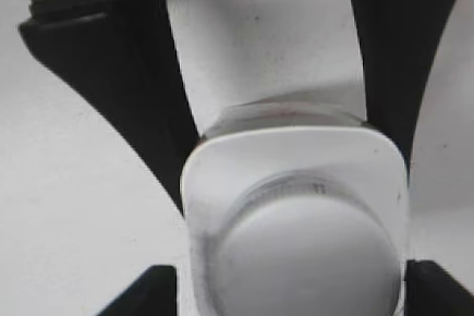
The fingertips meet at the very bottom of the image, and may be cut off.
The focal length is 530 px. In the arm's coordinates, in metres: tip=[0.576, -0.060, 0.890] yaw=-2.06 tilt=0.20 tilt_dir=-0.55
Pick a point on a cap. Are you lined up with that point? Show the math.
Cap: at (306, 288)
Going straight down, the gripper lands at: (292, 303)
Offset right in the picture ≈ 0.001 m
Offset up in the picture ≈ 0.012 m
Picture right, in the arm's axes = (cos(yaw), sin(yaw)) = (cos(-2.06), sin(-2.06)) = (-0.470, -0.883)
Picture up, in the arm's axes = (-sin(yaw), cos(yaw)) = (0.883, -0.470)
Move = offset right · picture right + offset up · picture up = 0.001 · (-0.470, -0.883) + 0.012 · (0.883, -0.470) = (0.010, -0.007) m
Target = tip + move = (0.576, -0.060) + (0.010, -0.007) = (0.586, -0.067) m
Length of the move = √(0.010² + (-0.007)²) = 0.012 m
Lined up (within 0.02 m)? 0.012 < 0.02, so yes
